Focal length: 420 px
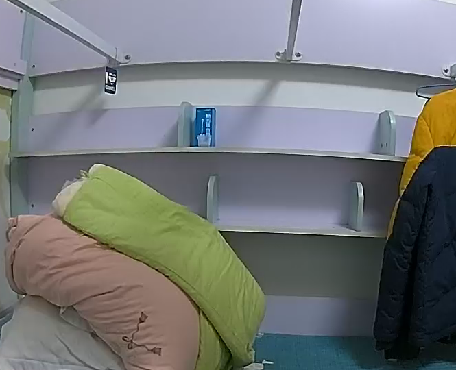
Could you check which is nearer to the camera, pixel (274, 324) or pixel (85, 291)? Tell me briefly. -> Comparing pixel (274, 324) with pixel (85, 291), the nearer to the camera is pixel (85, 291).
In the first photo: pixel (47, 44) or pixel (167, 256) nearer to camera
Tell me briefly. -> Comparing how far pixel (47, 44) and pixel (167, 256) are from the camera, the nearer is pixel (167, 256).
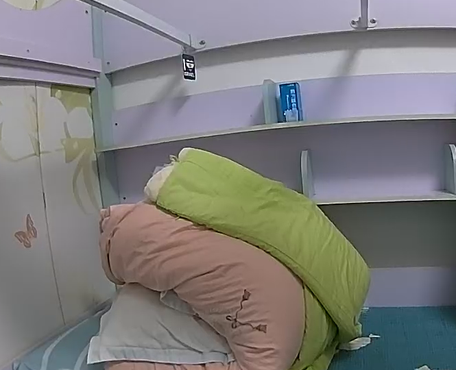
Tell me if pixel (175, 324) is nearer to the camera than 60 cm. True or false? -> False.
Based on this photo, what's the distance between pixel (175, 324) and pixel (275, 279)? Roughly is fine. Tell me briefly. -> The estimated distance from pixel (275, 279) to pixel (175, 324) is 25 cm.
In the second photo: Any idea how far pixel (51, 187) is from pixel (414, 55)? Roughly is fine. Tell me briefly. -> The 3D distance between pixel (51, 187) and pixel (414, 55) comes to 121 cm.
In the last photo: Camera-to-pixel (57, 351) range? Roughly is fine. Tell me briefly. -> Pixel (57, 351) has a depth from the camera of 102 cm.
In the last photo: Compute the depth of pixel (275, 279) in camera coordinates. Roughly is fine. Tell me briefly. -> Relative to the camera, pixel (275, 279) sits at a depth of 87 cm.
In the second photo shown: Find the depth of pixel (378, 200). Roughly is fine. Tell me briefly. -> In camera coordinates, pixel (378, 200) has a depth of 115 cm.
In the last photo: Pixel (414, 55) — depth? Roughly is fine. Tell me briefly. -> In camera coordinates, pixel (414, 55) has a depth of 120 cm.
